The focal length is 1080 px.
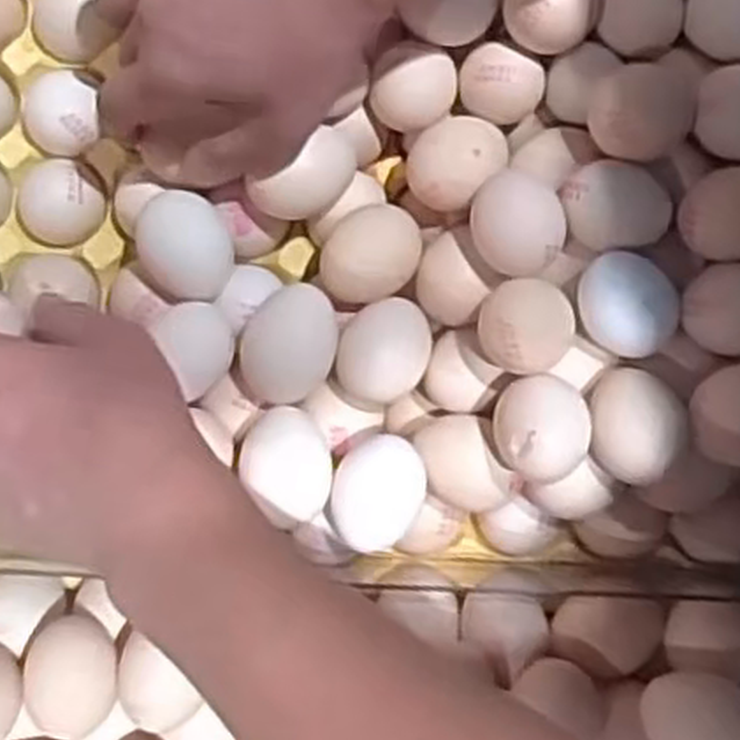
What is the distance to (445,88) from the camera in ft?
1.704

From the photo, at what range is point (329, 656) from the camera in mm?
332

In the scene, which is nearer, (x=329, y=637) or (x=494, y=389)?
(x=329, y=637)

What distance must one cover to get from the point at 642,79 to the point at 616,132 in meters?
0.027

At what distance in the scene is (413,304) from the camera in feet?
1.720

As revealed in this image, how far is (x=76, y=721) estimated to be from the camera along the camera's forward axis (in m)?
0.514

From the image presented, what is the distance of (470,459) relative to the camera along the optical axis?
51.0 centimetres

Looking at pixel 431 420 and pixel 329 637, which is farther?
pixel 431 420

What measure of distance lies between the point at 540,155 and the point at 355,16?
137mm

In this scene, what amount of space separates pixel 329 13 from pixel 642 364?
221mm

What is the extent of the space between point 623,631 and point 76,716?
0.255 m

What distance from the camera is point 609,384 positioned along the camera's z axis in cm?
50.1

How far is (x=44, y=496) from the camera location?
15.08 inches

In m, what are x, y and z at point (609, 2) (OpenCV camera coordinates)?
(0.118, -0.182, 0.517)

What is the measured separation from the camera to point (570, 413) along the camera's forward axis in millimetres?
487

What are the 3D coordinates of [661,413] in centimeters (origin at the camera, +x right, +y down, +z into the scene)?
(12.9, 1.8, 48.6)

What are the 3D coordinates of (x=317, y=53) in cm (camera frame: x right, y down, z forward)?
(-2.1, -12.7, 42.1)

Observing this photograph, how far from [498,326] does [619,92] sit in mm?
122

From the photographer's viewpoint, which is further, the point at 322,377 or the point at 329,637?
the point at 322,377

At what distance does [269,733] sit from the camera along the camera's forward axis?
335 millimetres

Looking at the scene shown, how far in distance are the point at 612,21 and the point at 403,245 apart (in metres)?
0.154
